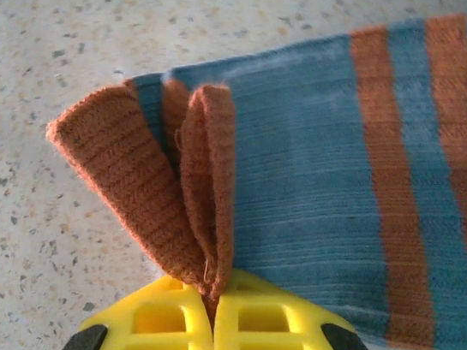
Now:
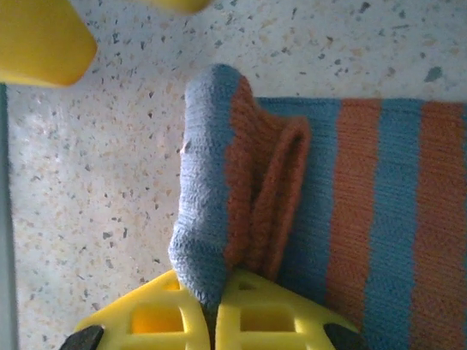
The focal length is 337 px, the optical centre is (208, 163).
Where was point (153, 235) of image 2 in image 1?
[115, 47]
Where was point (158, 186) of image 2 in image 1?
out of view
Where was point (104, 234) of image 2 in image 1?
[55, 53]
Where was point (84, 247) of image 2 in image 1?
[29, 69]
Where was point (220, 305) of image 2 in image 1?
on the gripper
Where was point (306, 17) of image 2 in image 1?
out of view
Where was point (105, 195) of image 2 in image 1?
[55, 11]
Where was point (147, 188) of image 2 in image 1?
[108, 0]
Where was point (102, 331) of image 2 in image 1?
on the gripper
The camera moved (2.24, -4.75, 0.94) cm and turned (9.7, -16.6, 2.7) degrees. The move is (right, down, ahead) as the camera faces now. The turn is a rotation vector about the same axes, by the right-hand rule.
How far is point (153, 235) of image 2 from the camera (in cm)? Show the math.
In image 1: (115, 47)
Lens distortion: small
With the camera's turn undone = (115, 47) rotated by (-9.7, 16.6, -2.7) degrees = (213, 113)
Parallax in y = 113 − 235 = -122 px
Pixels from centre = 113 − 163 = -50 px
Depth = (focal length × move down − pixels from centre × move ahead) ÷ parallax = (337 × (-4.75) − (-50) × 0.94) ÷ (-122) = (-1600.75 − (-47)) ÷ (-122) = -1553.75 ÷ (-122) = 12.7 cm
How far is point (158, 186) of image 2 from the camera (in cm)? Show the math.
In image 1: out of view, so can't triangulate
Depth ≈ 12.7 cm
